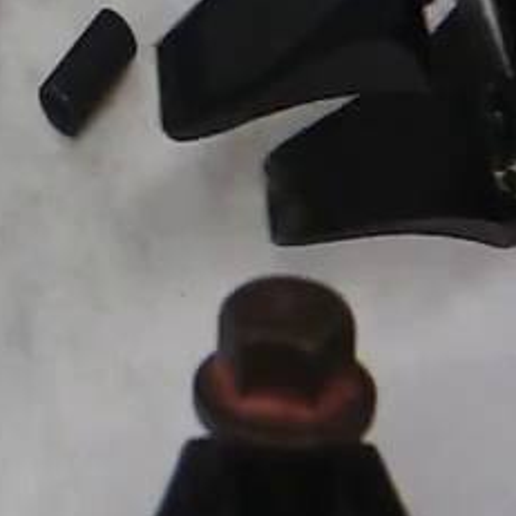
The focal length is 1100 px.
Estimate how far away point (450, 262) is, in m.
0.334
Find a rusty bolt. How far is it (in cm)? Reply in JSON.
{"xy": [287, 360], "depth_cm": 10.2}
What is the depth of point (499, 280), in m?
0.335
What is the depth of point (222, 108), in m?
0.231
